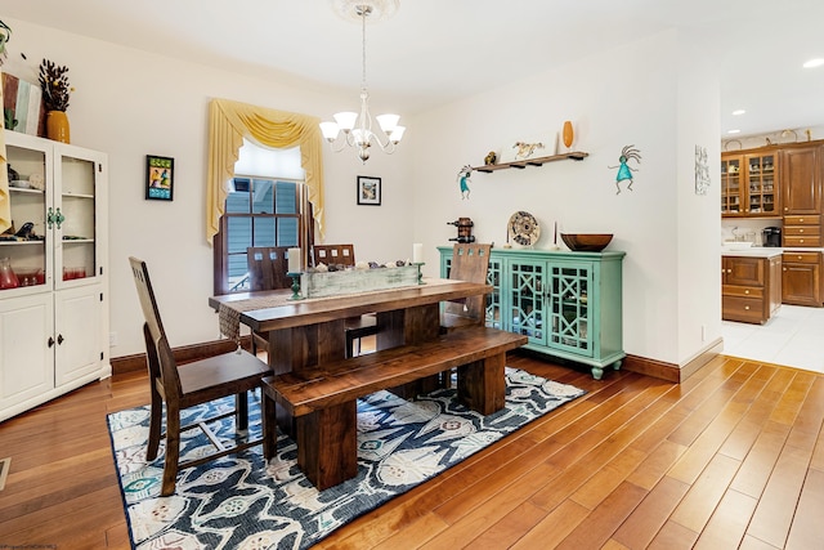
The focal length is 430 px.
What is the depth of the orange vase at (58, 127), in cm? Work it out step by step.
Endpoints: (58, 110), (58, 141)
Real size ≈ 22.8 cm
Apparent size = 141 - 110 = 31 px
Depth = focal length · real size / apparent size = 430 · 22.8 / 31 = 316.3 cm
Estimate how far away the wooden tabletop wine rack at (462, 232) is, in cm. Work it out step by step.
Endpoints: (447, 224), (474, 224)
Real size ≈ 30.8 cm
Apparent size = 474 - 447 = 27 px
Depth = focal length · real size / apparent size = 430 · 30.8 / 27 = 490.5 cm
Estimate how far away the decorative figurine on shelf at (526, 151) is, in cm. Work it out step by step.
Endpoints: (512, 147), (544, 148)
Real size ≈ 31.1 cm
Apparent size = √((544 - 512)² + (148 - 147)²) = 32 px
Depth = focal length · real size / apparent size = 430 · 31.1 / 32 = 417.9 cm
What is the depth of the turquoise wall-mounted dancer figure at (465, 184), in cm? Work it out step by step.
Endpoints: (466, 165), (463, 198)
Real size ≈ 39.1 cm
Apparent size = √((466 - 463)² + (198 - 165)²) = 33 px
Depth = focal length · real size / apparent size = 430 · 39.1 / 33 = 509.5 cm
